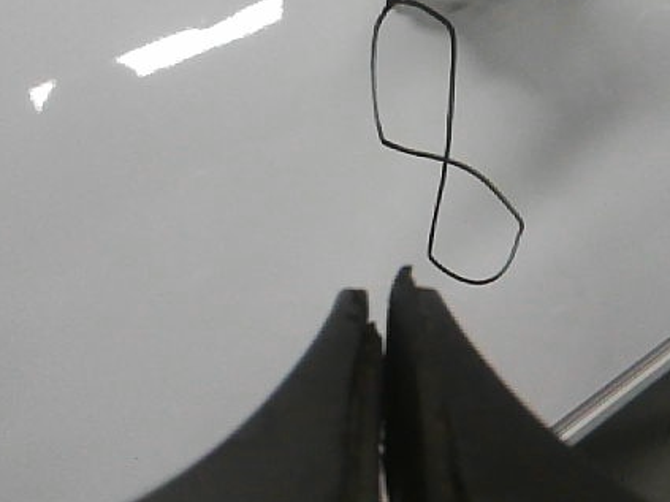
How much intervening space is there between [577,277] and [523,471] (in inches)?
15.75

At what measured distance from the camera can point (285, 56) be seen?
0.377 meters

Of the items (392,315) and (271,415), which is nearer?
(271,415)

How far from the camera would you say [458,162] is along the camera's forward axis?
0.418 m

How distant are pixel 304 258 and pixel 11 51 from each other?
0.528 ft

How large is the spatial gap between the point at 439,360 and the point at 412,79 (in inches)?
12.59

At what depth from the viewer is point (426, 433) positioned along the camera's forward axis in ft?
0.282

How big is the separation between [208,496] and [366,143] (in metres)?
0.339

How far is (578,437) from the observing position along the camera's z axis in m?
0.462

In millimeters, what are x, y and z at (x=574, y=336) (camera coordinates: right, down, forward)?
(141, 50, 458)

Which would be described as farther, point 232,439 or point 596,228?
point 596,228

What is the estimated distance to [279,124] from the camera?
14.94 inches

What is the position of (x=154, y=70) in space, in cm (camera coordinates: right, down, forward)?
(-8.2, -8.2, 35.5)

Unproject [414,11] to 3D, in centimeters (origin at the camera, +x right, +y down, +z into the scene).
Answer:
(4.2, -12.6, 39.9)

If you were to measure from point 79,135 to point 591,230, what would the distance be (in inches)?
11.30

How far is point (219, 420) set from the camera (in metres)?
0.386

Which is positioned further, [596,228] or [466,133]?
[596,228]

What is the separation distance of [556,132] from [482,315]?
4.50 inches

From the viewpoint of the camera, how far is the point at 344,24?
15.19 inches

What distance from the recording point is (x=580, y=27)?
0.436 m

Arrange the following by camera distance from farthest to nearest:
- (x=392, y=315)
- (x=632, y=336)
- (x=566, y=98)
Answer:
(x=632, y=336) → (x=566, y=98) → (x=392, y=315)

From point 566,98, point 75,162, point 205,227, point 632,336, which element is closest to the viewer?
point 75,162

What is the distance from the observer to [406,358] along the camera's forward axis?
110 millimetres
